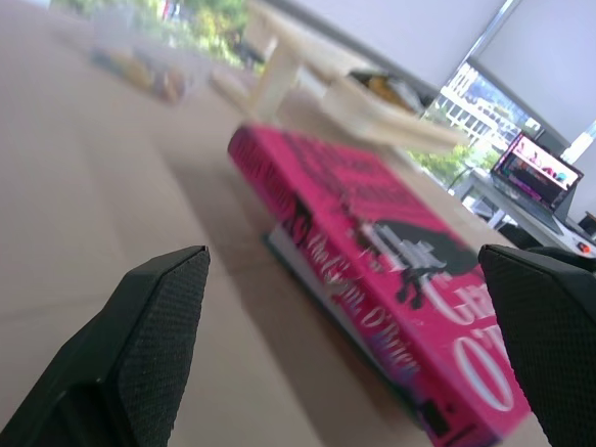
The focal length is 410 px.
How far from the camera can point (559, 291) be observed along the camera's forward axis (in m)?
0.071

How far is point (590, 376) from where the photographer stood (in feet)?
0.206

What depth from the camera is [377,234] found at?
9.79 inches

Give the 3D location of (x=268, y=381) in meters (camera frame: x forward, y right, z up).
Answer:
(0.179, -0.013, -0.070)

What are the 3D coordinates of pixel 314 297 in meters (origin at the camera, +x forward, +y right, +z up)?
(0.241, 0.010, -0.044)

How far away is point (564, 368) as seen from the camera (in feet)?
0.225

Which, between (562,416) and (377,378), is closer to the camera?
(562,416)

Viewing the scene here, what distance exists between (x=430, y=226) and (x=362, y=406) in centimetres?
16.2

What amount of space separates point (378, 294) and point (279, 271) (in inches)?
2.62

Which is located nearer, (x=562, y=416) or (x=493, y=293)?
(x=562, y=416)

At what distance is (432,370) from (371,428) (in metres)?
0.040

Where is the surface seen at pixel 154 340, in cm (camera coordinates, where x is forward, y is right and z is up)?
(6.9, -2.4, -2.0)

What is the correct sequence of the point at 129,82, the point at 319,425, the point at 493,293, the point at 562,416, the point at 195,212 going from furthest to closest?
the point at 129,82 → the point at 195,212 → the point at 319,425 → the point at 493,293 → the point at 562,416

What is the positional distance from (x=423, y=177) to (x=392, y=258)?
1.523ft

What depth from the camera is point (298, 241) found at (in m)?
0.236

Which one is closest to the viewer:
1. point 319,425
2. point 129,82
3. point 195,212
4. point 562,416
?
point 562,416

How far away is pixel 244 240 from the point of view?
250 millimetres

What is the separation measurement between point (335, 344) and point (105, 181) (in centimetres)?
16.0

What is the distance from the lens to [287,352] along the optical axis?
7.80 inches

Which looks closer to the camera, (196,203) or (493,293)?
(493,293)

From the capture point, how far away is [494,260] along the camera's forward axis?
96 millimetres

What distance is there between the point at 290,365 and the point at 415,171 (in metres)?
0.533

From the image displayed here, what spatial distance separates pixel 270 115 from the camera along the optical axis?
46.5cm
